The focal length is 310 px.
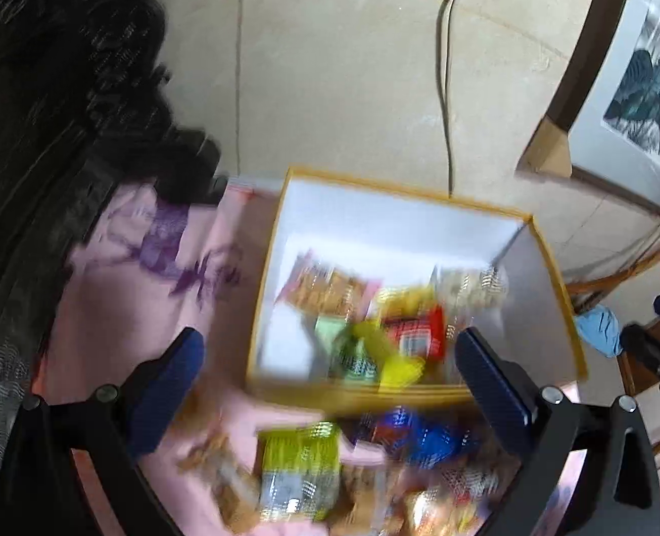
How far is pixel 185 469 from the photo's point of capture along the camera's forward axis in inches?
9.29

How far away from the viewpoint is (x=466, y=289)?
0.361 meters

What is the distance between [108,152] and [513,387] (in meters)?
0.485

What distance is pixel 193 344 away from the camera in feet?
0.333

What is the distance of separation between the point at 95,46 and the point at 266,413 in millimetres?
454

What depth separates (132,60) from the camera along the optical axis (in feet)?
0.776

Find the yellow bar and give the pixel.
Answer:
[387, 354]

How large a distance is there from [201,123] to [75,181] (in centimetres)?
20.8

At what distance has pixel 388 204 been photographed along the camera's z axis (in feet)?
1.168

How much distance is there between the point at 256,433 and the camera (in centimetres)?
27.4

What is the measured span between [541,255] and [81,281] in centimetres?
60.0

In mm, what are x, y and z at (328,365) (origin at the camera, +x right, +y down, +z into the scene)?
(-2, 105, 322)

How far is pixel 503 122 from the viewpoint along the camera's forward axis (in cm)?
39.3

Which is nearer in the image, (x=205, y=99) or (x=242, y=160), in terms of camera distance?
(x=205, y=99)

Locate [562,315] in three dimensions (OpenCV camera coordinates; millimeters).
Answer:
(263, 60, 278)

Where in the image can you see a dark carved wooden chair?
[0,173]

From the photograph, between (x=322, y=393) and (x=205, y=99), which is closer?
(x=322, y=393)

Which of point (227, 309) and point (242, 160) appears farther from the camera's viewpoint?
point (242, 160)

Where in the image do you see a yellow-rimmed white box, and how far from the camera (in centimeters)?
(379,213), 37.0 centimeters

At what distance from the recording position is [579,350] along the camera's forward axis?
9.48 inches
